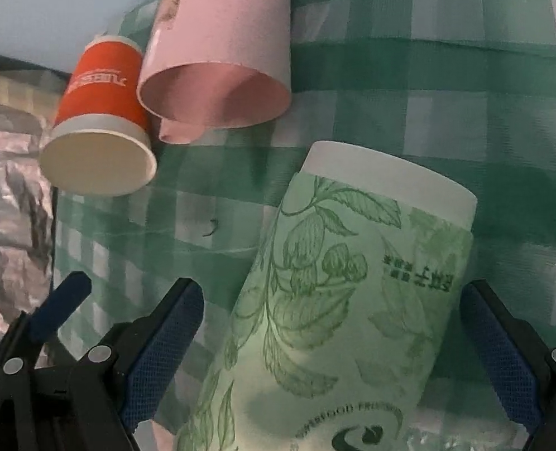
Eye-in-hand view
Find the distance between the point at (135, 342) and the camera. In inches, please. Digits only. 3.2
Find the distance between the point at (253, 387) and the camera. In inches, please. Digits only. 3.5
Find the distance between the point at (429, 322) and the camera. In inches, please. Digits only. 3.3
